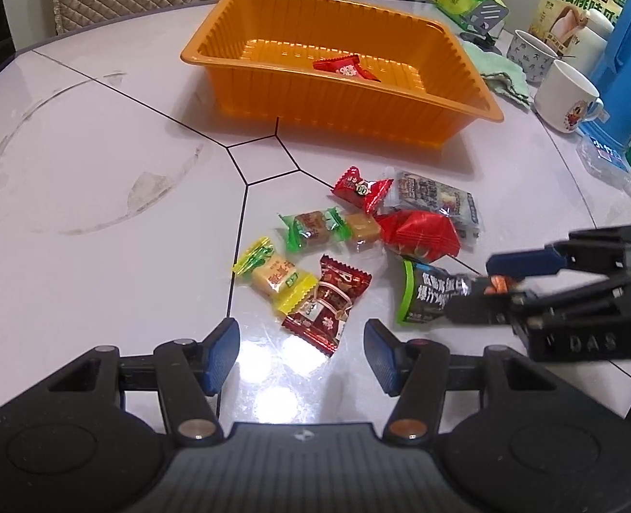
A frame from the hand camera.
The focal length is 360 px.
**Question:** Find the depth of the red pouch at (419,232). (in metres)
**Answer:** I'd estimate 0.21 m.

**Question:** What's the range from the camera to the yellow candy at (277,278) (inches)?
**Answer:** That's 8 in.

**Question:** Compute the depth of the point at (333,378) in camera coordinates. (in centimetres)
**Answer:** Close to 20 cm.

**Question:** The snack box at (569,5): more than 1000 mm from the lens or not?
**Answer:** No.

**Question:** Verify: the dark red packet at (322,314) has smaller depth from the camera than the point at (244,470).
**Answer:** No.

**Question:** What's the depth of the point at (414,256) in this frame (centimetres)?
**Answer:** Somewhere near 22 cm.

